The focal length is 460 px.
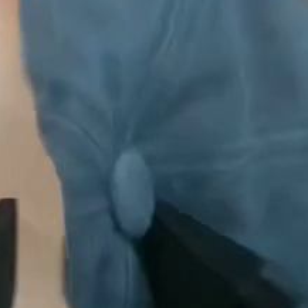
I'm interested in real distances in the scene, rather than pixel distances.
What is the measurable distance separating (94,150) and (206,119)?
0.138 feet

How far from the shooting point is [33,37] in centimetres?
12.2

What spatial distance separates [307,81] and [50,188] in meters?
0.121

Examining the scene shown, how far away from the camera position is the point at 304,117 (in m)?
0.161

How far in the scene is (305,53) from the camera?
162 millimetres

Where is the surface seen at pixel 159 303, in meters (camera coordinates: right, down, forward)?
(0.001, 0.031, 0.101)

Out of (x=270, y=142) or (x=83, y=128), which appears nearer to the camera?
(x=83, y=128)

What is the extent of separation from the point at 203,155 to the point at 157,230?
43 mm

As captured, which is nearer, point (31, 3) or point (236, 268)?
point (236, 268)

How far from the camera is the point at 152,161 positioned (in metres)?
0.130

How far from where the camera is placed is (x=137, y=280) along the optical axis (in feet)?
0.359

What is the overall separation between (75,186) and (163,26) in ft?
0.179

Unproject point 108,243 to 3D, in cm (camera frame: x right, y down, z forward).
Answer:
(-1.1, 2.1, 10.8)

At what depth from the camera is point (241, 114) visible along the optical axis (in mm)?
148

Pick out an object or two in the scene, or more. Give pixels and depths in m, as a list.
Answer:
- blue-grey cap [227,108]: 0.145 m
- crown button [128,186]: 0.113 m

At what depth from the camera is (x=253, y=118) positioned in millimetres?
150

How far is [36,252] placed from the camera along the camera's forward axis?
0.720 feet
